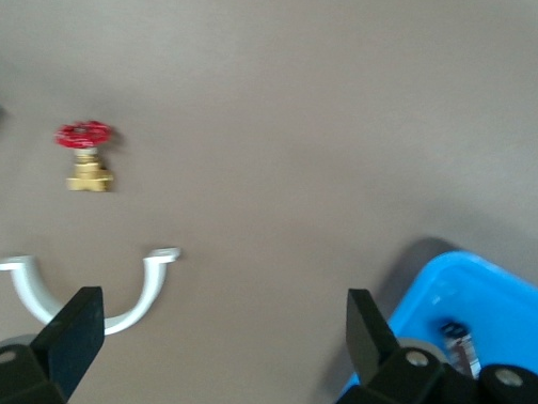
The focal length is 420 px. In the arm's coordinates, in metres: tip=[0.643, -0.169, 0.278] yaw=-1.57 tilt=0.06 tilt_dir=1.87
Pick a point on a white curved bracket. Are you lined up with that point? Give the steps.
White curved bracket: pixel (37, 299)
Spot straight below the gripper: (258, 184)
Offset right in the picture ≈ -0.250 m
Offset up in the picture ≈ -0.130 m
Picture right, in the arm's axes = (cos(yaw), sin(yaw)) = (cos(-1.57), sin(-1.57)) = (0.001, -1.000)
Picture up, in the arm's axes = (-sin(yaw), cos(yaw)) = (1.000, 0.001)
Move = offset right * picture right + offset up * picture up = -0.250 * (0.001, -1.000) + (-0.130) * (1.000, 0.001) = (-0.130, 0.250) m
Target = tip + move = (0.643, -0.169) + (-0.130, 0.250) = (0.513, 0.081) m
Distance to move = sqrt((-0.130)^2 + 0.250^2) = 0.282 m
Lined up (within 0.02 m)? 0.282 >= 0.02, so no
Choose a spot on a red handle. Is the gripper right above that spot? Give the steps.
Red handle: pixel (84, 134)
Spot straight below the gripper: (258, 184)
Offset right in the picture ≈ -0.171 m
Offset up in the picture ≈ 0.058 m
Picture right, in the arm's axes = (cos(yaw), sin(yaw)) = (cos(-1.57), sin(-1.57)) = (0.001, -1.000)
Picture up, in the arm's axes = (-sin(yaw), cos(yaw)) = (1.000, 0.001)
Move = offset right * picture right + offset up * picture up = -0.171 * (0.001, -1.000) + 0.058 * (1.000, 0.001) = (0.058, 0.171) m
Target = tip + move = (0.643, -0.169) + (0.058, 0.171) = (0.701, 0.002) m
Distance to move = sqrt(0.058^2 + 0.171^2) = 0.181 m
Lined up (within 0.02 m)? 0.181 >= 0.02, so no
